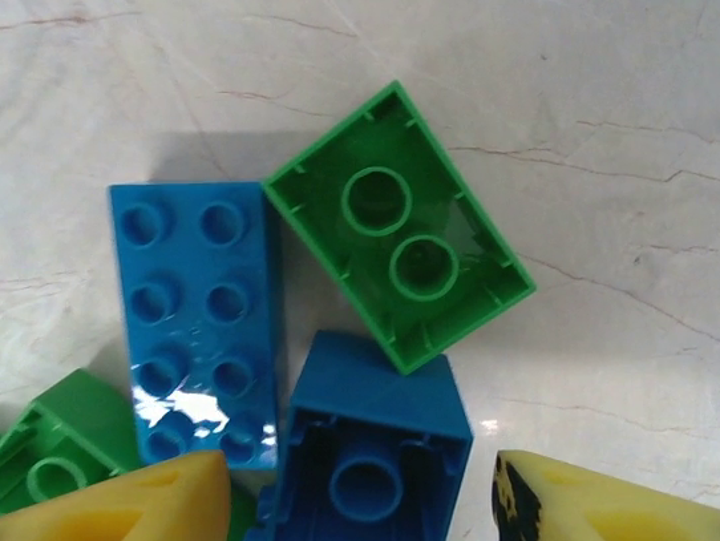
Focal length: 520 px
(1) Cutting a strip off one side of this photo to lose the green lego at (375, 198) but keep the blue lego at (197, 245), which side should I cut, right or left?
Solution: Right
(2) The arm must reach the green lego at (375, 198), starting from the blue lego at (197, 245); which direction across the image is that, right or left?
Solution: Right
